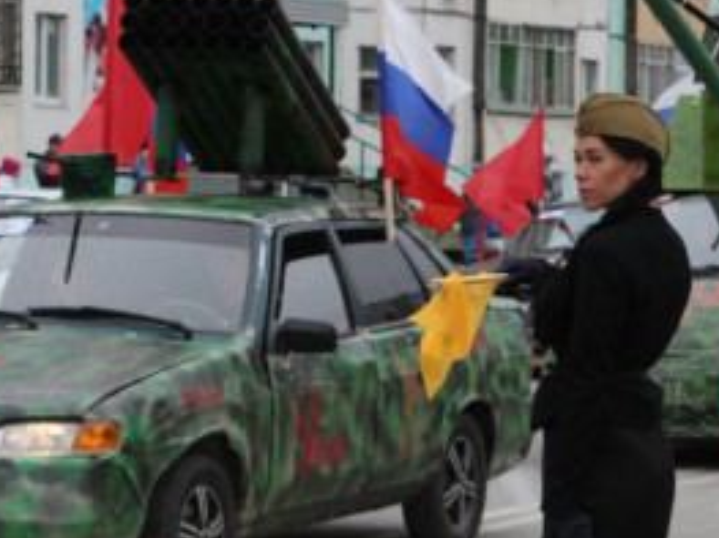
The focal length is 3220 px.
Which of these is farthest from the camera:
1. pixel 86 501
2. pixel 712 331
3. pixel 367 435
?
pixel 712 331

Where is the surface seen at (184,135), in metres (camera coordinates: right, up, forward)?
(-0.82, 0.63, 15.15)

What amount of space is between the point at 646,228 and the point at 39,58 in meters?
42.8

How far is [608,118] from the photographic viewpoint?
7.49 m

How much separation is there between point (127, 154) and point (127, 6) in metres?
5.42

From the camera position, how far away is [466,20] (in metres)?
61.5

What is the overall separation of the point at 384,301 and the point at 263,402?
5.29 feet

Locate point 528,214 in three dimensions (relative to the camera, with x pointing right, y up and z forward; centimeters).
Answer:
(139, 45, 2638)

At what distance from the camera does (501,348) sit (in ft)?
49.1

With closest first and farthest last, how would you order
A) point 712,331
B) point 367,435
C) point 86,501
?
point 86,501
point 367,435
point 712,331

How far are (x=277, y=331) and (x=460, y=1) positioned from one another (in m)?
49.3

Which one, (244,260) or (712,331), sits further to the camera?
(712,331)

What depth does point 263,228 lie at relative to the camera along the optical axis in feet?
42.7

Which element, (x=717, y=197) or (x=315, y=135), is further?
(x=717, y=197)

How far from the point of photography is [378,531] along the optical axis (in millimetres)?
15302

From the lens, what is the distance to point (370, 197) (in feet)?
47.9

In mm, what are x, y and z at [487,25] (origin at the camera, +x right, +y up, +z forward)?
(2489, 4714, 62363)

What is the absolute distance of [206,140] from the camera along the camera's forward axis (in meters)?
15.2

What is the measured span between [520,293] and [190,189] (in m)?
6.60

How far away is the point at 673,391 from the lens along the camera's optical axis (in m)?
18.7

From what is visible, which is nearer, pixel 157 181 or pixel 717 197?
pixel 157 181

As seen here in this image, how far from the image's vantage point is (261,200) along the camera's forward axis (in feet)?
44.4

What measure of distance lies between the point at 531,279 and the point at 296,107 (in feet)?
24.0
